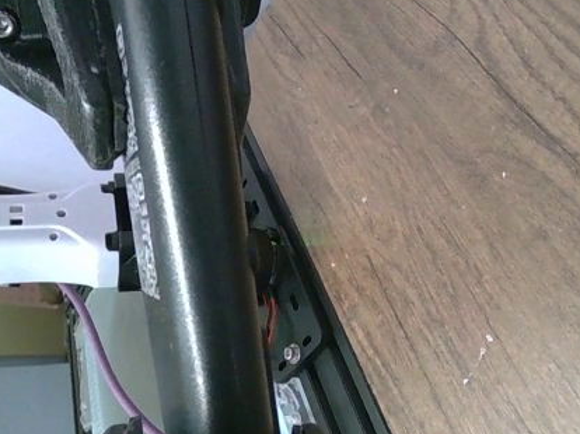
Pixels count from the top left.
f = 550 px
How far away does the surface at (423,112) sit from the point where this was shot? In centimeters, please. That's 38.3cm.
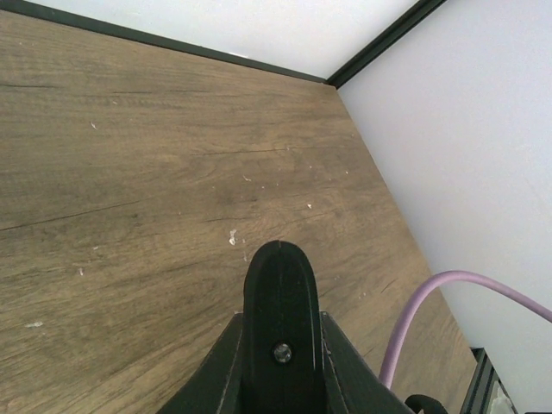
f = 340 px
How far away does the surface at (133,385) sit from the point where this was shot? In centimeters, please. That's 27.0cm.
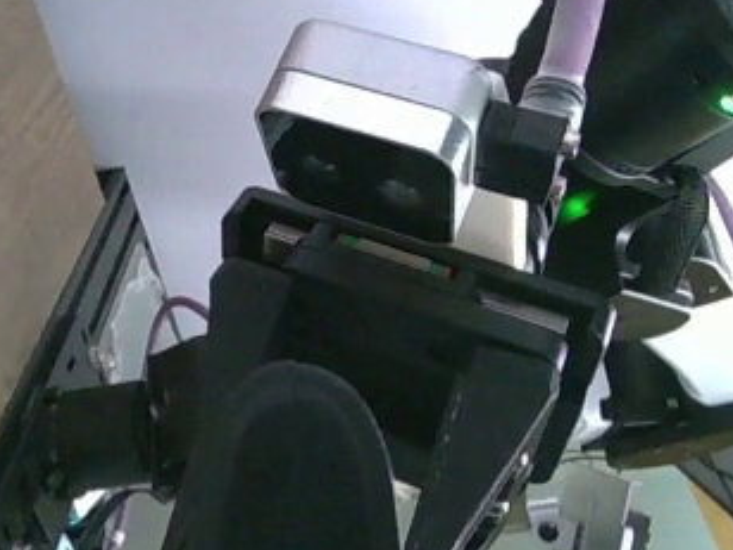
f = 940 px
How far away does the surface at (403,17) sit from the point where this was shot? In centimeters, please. That's 75.7cm.
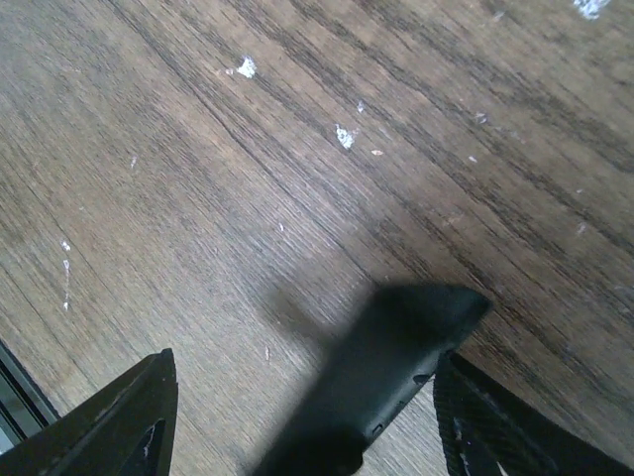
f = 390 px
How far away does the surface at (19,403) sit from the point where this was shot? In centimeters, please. That's 20.5cm.
